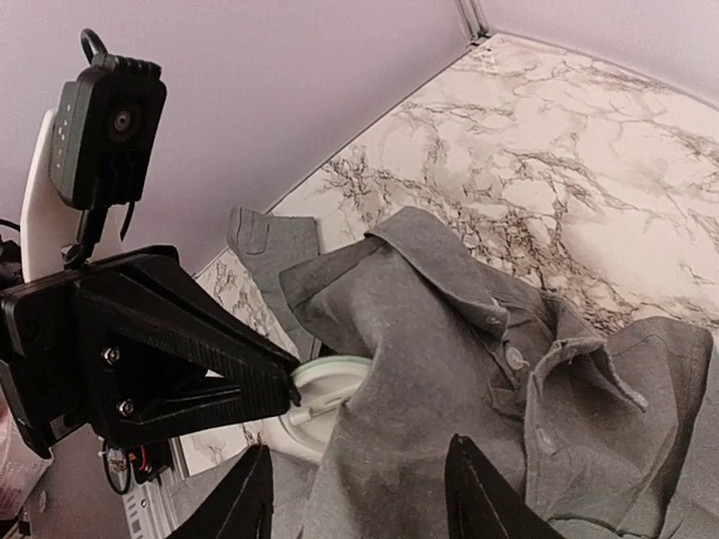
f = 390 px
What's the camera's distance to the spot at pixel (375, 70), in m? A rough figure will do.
~0.56 meters
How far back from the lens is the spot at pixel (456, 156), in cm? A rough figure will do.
~42 centimeters
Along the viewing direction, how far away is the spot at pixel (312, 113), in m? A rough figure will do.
~0.55 meters
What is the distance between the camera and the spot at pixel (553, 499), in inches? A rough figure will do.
~6 inches
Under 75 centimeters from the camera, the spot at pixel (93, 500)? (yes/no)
Yes
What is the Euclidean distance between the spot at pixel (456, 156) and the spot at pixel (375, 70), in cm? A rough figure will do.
~25 centimeters
